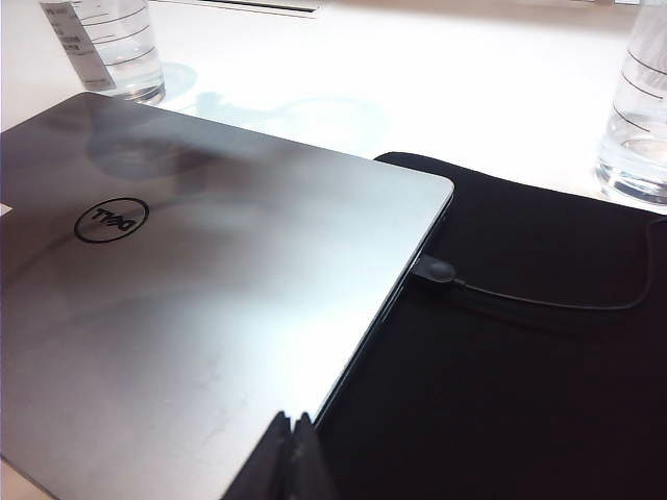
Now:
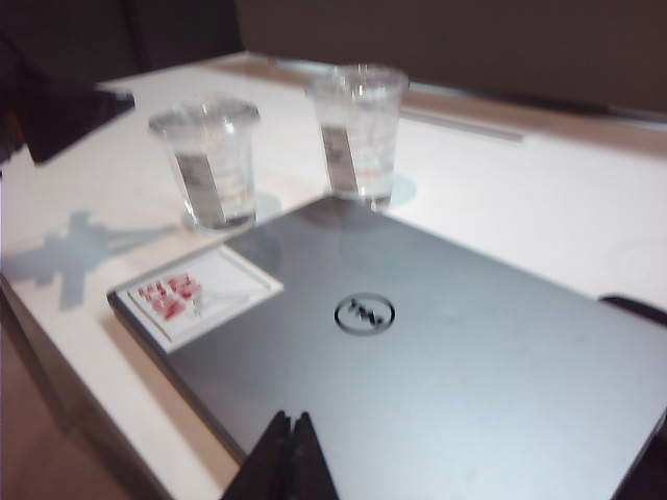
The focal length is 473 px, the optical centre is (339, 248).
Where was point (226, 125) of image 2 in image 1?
out of view
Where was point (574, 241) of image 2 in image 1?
[355, 108]
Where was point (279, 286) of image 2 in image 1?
[8, 210]
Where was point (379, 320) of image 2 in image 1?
[130, 223]
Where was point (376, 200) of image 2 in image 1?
[144, 93]
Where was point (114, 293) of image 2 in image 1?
out of view
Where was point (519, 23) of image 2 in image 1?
out of view
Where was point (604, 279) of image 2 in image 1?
[380, 140]
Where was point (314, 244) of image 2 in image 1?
[57, 153]
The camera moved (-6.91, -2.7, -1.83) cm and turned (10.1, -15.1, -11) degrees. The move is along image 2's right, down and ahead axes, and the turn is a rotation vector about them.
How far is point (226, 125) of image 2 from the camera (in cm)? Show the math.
In image 1: out of view, so can't triangulate
Depth by eye ≈ 39.7 cm
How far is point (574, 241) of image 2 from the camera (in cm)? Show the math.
In image 1: (355, 108)
Lens distortion: small
Without the rotation = (355, 108) rotated by (-10.1, 15.1, 11) degrees = (500, 208)
Parallax in x = 500 − 574 = -74 px
Pixels from centre = 500 − 339 = 161 px
Depth = (focal length × move right − pixels from centre × move ahead) ÷ parallax = (473 × (-6.91) − 161 × (-1.83)) ÷ (-74) = (-3268.43 − (-294.63)) ÷ (-74) = -2973.8 ÷ (-74) = 40.2 cm
